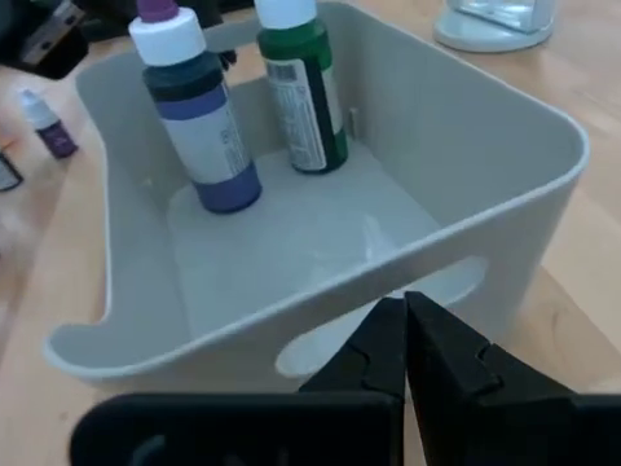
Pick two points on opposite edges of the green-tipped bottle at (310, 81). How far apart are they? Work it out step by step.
True size: about 3.0 cm
Opposite edges: (273, 90), (332, 77)
Size in the image = sqrt((332 - 273)^2 + (90 - 77)^2) = 60 px
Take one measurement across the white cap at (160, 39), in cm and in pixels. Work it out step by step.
True size: about 2.7 cm
Opposite edges: (135, 46), (200, 29)
Size in the image = sqrt((200 - 135)^2 + (46 - 29)^2) = 67 px
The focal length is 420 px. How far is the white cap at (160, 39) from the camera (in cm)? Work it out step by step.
Depth = focal length * true size / size in the image = 420 * 2.7 / 67 = 16.9 cm
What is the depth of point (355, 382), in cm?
6.1
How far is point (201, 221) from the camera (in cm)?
22.4
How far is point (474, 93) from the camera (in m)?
0.15
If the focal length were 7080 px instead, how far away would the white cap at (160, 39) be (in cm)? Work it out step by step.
Depth = focal length * true size / size in the image = 7080 * 2.7 / 67 = 285.3 cm
